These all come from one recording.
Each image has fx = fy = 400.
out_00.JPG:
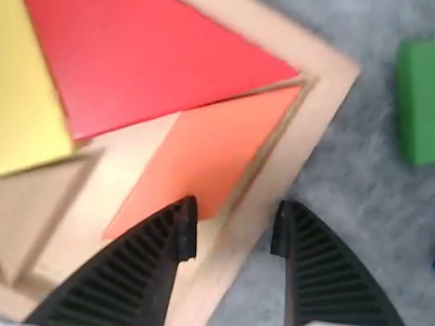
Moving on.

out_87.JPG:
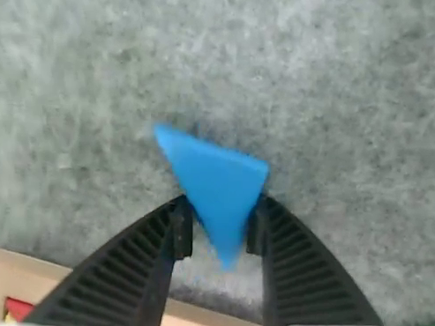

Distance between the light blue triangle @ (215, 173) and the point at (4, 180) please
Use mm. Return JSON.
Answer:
{"answer_mm": 64}
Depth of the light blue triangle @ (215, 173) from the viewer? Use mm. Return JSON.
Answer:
{"answer_mm": 109}
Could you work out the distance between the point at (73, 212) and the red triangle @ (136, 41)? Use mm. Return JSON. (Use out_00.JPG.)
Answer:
{"answer_mm": 57}
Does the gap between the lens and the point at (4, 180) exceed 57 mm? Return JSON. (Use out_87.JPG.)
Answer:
{"answer": true}
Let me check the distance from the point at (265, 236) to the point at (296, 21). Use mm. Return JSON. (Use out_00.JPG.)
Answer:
{"answer_mm": 68}
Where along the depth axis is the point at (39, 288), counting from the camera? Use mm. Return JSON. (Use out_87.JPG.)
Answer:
{"answer_mm": 120}
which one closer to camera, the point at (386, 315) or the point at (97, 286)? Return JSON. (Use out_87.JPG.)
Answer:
{"answer": "point at (97, 286)"}
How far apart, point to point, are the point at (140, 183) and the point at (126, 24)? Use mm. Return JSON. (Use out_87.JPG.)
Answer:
{"answer_mm": 46}
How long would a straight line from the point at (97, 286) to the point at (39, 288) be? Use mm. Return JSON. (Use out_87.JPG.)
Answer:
{"answer_mm": 45}
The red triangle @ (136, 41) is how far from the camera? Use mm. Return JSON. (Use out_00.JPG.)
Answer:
{"answer_mm": 108}
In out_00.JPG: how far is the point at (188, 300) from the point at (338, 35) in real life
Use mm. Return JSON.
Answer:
{"answer_mm": 93}
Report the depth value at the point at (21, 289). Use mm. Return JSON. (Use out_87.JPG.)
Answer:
{"answer_mm": 121}
